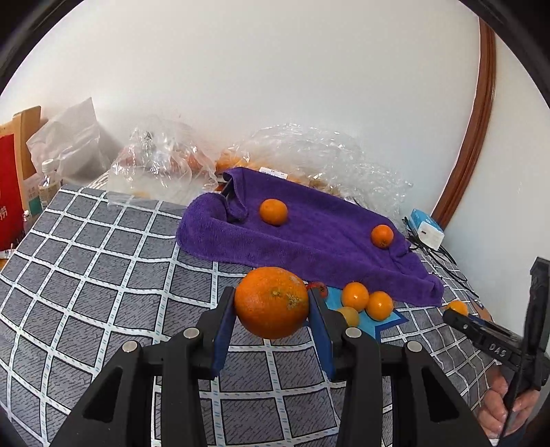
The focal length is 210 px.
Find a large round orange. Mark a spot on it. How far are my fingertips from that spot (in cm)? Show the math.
Where the fingertips would meet: at (271, 293), depth ~ 13.1 cm
Large round orange: at (272, 302), depth ~ 9.7 cm
Forward = object depth - fingertip depth = 9.7 - 13.1 = -3.4 cm
Right of the fingertips ~ 0.0 cm
Down from the fingertips ~ -0.5 cm
Total distance = sqrt(forward**2 + right**2 + down**2) = sqrt((-3.4)**2 + 0.0**2 + (-0.5)**2) = 3.4 cm
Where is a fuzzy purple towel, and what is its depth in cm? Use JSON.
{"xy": [320, 237], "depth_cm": 30.6}
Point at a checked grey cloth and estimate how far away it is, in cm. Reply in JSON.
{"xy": [103, 261], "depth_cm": 15.4}
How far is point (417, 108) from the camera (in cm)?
41.4
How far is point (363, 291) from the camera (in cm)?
20.2
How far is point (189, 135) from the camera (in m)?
0.333
